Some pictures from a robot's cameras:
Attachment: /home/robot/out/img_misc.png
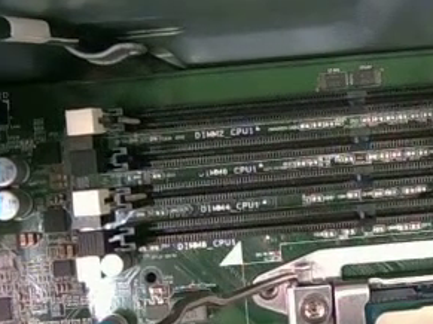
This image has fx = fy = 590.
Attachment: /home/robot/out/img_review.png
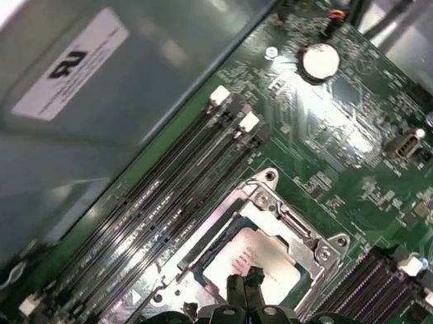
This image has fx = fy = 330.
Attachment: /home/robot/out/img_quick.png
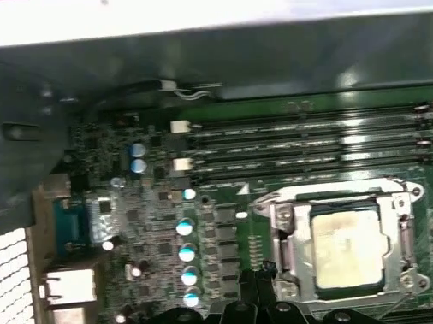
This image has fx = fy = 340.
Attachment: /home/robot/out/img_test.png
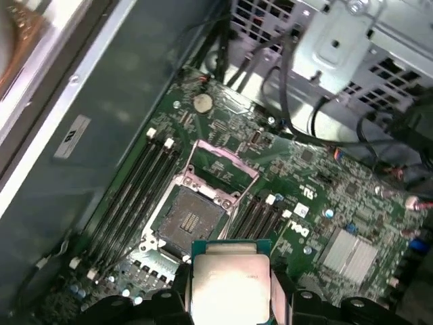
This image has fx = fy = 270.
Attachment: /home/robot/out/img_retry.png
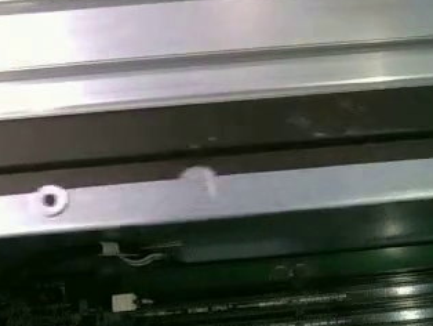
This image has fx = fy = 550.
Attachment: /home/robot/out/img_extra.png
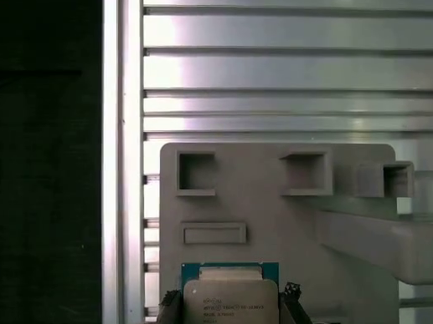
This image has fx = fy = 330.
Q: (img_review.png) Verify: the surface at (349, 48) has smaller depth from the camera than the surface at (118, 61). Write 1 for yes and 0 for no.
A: 0
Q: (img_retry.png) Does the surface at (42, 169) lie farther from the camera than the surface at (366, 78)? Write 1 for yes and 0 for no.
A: 0
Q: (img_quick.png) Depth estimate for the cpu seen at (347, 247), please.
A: 193 mm.
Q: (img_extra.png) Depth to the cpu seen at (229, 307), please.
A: 145 mm.
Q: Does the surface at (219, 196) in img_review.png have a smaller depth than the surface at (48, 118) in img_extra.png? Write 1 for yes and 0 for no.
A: 1
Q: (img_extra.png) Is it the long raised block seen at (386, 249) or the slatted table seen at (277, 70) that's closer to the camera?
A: The long raised block.
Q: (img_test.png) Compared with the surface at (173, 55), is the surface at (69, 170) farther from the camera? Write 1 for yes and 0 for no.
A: 0
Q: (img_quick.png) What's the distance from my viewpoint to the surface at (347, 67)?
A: 144 mm.
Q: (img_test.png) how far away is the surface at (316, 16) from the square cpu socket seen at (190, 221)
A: 214 mm.
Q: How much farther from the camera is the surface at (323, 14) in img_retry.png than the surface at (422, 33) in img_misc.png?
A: 144 mm.
